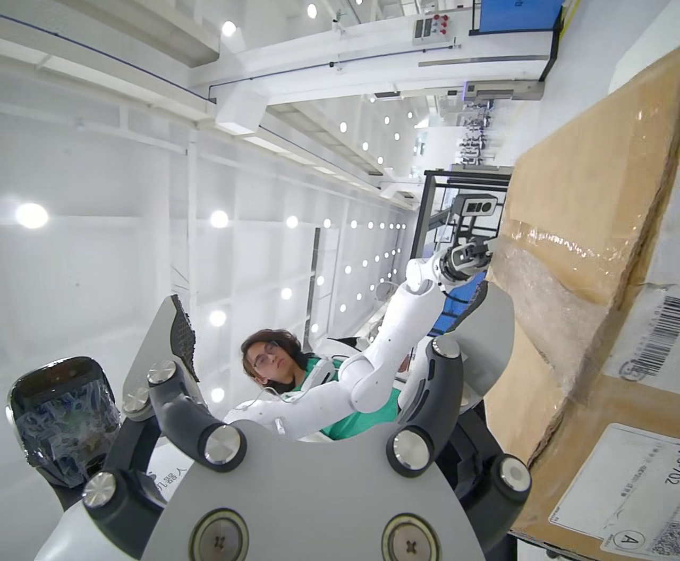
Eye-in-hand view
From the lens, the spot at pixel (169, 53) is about 125 inches away.
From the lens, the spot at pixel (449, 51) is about 126 inches away.
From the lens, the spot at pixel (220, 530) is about 2 inches away.
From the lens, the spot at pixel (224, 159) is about 149 inches away.
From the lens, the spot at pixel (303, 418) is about 24 inches away.
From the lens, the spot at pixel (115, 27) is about 103 inches away.
